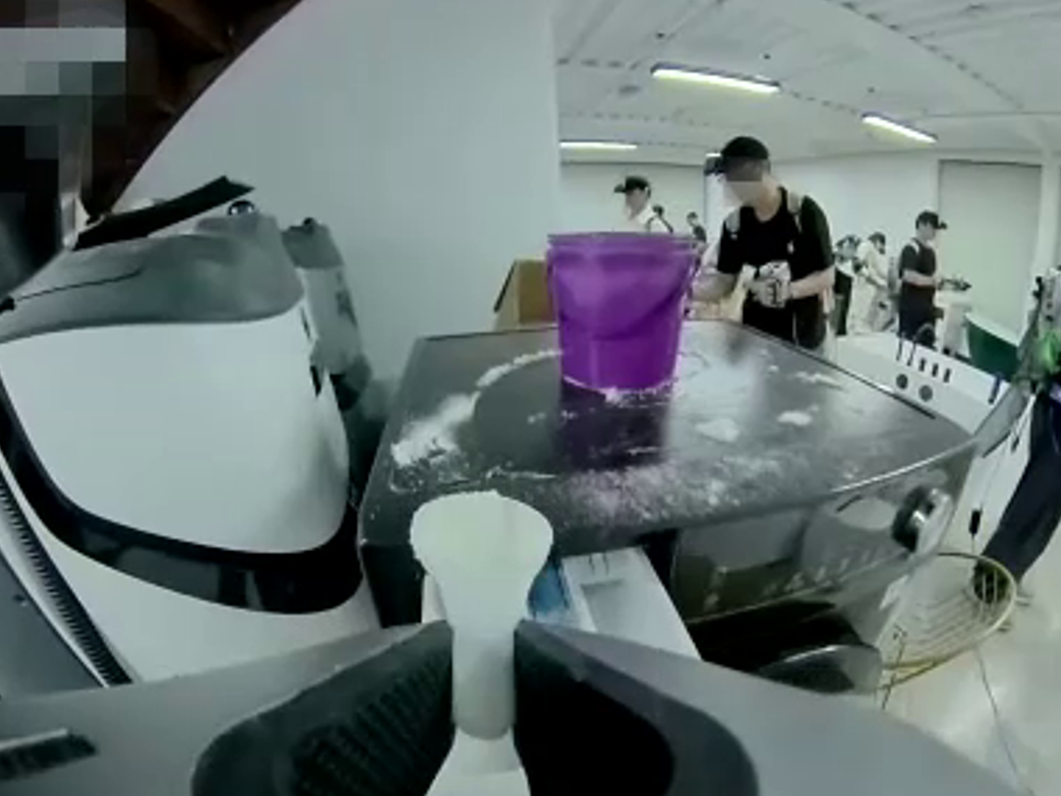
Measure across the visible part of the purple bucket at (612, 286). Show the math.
Actual size: about 13.2 cm
Edge pixels: (557, 311), (682, 311)
Apparent size = 682 - 557 = 125 px
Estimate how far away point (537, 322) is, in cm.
123.1
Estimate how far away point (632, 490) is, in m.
0.283
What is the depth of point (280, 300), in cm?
47.3
